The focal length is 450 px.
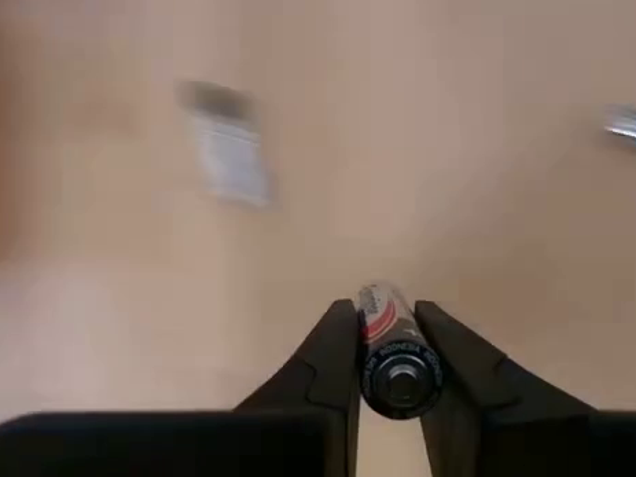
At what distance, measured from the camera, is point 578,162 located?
0.130 meters

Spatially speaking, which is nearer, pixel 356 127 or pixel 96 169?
pixel 356 127

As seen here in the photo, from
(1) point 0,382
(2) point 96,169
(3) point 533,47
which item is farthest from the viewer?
(1) point 0,382

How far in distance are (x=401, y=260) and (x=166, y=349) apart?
10.0 cm

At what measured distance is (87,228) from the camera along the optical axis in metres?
0.190

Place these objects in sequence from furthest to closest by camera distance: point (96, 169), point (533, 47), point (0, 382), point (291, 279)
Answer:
point (0, 382)
point (96, 169)
point (291, 279)
point (533, 47)

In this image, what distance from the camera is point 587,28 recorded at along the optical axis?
0.128m

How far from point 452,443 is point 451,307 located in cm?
7.6

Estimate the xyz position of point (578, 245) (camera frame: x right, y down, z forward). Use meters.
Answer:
(0.081, 0.002, 0.131)

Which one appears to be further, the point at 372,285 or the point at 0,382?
the point at 0,382

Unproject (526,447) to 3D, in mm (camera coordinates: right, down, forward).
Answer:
(24, 24, 49)

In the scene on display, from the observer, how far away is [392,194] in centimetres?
14.9

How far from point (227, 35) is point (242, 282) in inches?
3.58

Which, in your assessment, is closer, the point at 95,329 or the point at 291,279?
the point at 291,279

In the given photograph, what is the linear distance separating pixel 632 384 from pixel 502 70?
10.5 cm

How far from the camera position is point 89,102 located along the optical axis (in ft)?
0.612

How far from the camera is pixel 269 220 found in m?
0.164

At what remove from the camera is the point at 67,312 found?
0.194 metres

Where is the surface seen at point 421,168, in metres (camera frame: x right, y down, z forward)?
(0.034, -0.023, 0.146)

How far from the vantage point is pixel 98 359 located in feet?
0.625

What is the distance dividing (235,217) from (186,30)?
7.3 cm

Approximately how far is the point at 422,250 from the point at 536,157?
0.046m

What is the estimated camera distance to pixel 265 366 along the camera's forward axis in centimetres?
16.7
